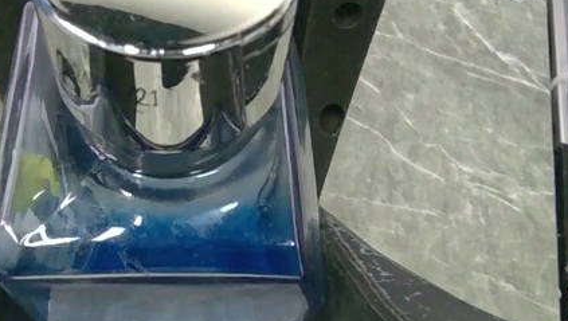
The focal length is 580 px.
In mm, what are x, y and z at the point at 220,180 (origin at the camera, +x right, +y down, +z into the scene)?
(-11, 3, 96)

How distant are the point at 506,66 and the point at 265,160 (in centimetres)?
49.8

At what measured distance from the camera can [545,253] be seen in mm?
415

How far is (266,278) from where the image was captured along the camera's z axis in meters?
0.09

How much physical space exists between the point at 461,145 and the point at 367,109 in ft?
0.26

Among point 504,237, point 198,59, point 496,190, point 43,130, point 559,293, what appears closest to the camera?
point 198,59

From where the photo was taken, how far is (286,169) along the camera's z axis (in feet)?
0.33

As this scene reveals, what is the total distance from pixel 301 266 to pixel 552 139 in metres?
0.45

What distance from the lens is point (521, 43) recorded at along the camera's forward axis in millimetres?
570

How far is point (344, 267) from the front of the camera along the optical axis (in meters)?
0.10

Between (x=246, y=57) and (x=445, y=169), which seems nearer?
(x=246, y=57)

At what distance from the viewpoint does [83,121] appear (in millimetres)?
89

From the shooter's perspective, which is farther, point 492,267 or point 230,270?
point 492,267

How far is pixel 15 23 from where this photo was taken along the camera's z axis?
14.7 centimetres

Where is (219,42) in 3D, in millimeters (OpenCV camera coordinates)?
(-8, -15, 72)

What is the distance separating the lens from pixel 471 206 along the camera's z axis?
43.8 cm

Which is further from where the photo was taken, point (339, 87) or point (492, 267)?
point (492, 267)

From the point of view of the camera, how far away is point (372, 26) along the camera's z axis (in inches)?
6.60

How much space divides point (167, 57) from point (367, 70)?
478mm

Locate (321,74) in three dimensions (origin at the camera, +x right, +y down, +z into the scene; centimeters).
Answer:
(1.1, -2.6, 17.5)

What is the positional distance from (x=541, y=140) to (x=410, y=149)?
10.5 cm

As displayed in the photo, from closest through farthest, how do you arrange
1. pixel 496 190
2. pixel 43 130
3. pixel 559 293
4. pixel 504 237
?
pixel 43 130 < pixel 559 293 < pixel 504 237 < pixel 496 190
